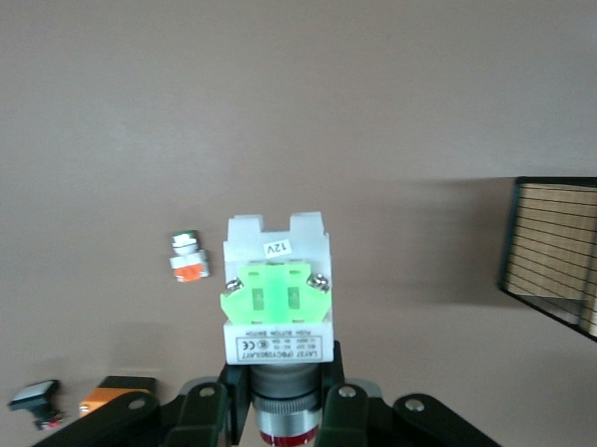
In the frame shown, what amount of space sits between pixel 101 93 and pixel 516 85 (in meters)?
0.533

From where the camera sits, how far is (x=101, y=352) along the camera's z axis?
53.9 cm

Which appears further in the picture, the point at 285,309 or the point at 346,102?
the point at 346,102

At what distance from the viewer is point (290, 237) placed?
13.4 cm

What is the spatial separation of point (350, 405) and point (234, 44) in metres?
0.480

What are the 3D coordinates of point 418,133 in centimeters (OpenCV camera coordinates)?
(15.7, -11.8, 50.5)

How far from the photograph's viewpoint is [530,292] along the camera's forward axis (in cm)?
50.4

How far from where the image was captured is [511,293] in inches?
20.13

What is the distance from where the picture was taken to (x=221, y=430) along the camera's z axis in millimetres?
96

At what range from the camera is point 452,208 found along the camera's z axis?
0.518 meters

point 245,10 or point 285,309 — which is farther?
point 245,10

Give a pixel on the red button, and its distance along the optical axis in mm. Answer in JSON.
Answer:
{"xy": [277, 304], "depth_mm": 130}

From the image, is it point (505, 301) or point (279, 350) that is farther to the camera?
point (505, 301)

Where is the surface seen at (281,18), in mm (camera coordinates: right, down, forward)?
(-20, -256, 486)

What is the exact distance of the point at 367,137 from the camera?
50.5 centimetres

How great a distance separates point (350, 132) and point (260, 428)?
16.54 inches

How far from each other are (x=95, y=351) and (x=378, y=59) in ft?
1.790

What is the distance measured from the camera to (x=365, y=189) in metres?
0.514
